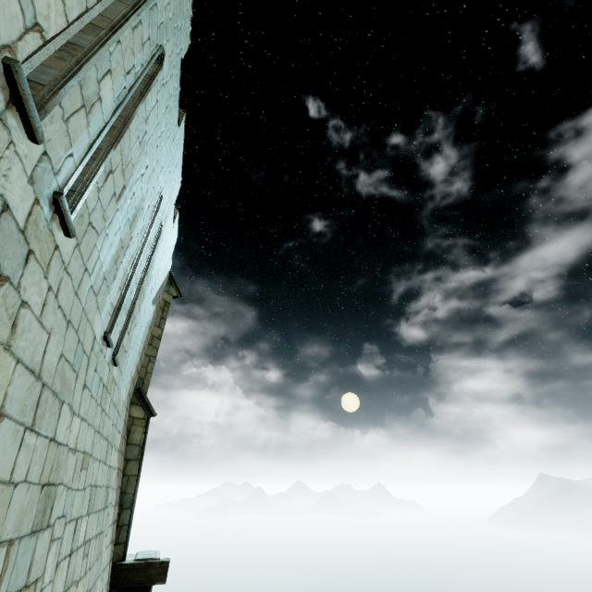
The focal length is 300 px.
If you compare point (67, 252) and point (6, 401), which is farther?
point (67, 252)

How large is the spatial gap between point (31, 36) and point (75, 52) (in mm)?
719

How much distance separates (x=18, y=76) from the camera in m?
1.72

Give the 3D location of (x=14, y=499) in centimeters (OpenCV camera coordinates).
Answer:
(-202, 146, 213)

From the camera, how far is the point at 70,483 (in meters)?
3.42

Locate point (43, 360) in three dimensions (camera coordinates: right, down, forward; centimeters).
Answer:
(-210, 53, 246)

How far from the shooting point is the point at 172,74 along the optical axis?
543 cm

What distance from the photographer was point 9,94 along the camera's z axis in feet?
5.74

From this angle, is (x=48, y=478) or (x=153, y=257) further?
(x=153, y=257)

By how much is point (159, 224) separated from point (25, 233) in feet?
18.2

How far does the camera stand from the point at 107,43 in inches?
109

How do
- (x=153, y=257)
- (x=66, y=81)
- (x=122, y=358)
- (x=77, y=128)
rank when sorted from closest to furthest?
(x=66, y=81) < (x=77, y=128) < (x=122, y=358) < (x=153, y=257)

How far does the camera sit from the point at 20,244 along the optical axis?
198 cm

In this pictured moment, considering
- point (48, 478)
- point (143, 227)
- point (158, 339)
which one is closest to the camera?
point (48, 478)

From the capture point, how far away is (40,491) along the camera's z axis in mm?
2568

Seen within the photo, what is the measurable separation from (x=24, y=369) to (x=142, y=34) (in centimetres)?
401

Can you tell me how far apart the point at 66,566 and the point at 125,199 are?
4.64m

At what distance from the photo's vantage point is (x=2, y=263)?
1.77 metres

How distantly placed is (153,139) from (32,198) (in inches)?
142

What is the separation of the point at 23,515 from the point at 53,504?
2.52ft

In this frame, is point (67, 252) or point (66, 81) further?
point (67, 252)

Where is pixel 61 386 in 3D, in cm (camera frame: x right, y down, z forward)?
(-232, 89, 293)

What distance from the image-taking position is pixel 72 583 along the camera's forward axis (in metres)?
3.80
